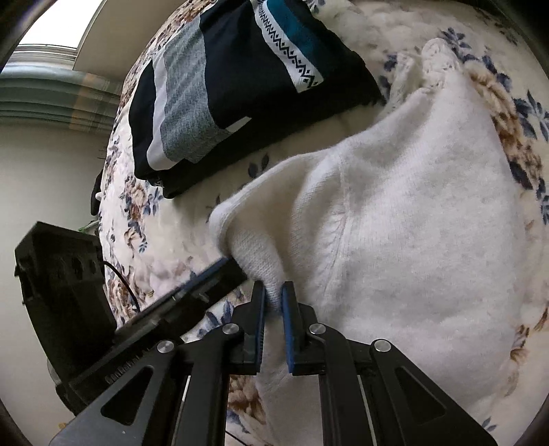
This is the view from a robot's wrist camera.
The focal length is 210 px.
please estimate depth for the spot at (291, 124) 19.2 cm.
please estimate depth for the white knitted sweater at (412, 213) 12.1 cm.
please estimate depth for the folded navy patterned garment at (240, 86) 15.8 cm.
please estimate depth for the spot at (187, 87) 18.8 cm.
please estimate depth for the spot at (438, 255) 10.6 cm.
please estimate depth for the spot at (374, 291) 12.8 cm.
